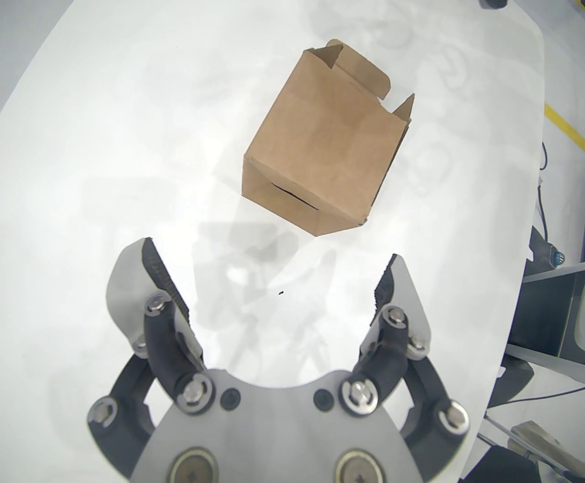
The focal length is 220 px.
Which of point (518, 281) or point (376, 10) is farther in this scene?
point (518, 281)

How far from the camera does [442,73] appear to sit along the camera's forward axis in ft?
0.83

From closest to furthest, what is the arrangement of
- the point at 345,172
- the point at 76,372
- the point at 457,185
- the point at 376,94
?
the point at 345,172
the point at 76,372
the point at 376,94
the point at 457,185

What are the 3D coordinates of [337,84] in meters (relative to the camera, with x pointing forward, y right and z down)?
(0.133, 0.036, -0.101)

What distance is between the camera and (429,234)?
239 millimetres

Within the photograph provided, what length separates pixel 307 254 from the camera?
20.7 centimetres

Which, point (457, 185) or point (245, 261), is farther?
point (457, 185)

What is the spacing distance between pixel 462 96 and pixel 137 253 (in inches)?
15.37

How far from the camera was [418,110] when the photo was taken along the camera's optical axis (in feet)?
0.80

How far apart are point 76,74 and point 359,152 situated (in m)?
0.25

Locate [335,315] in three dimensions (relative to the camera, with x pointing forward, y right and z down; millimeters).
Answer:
(210, 54, 68)

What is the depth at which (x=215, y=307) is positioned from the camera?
0.611 feet

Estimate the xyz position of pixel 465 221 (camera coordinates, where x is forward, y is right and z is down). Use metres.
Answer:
(0.252, 0.223, -0.029)

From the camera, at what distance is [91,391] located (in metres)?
0.16

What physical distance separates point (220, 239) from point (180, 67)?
0.16 metres

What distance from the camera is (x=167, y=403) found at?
6.81 inches

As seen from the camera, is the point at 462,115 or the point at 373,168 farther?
the point at 462,115

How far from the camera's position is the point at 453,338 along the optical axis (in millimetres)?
240

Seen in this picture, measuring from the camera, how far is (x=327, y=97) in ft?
0.43

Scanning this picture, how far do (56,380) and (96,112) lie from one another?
0.22m

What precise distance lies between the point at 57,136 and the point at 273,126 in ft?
0.61

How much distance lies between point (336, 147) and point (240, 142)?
10.3cm

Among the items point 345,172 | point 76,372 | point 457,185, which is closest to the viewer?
point 345,172
